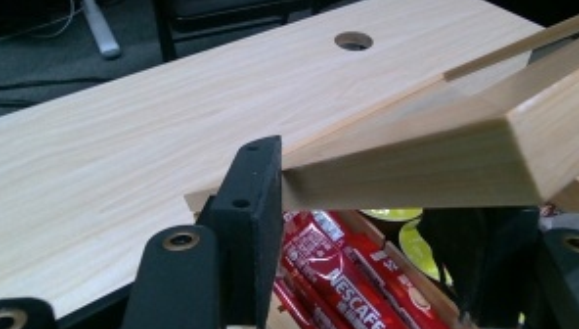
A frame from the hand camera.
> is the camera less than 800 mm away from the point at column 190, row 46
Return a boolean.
False
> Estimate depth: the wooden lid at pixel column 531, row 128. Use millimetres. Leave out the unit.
56
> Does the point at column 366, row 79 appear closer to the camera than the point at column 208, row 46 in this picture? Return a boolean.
True
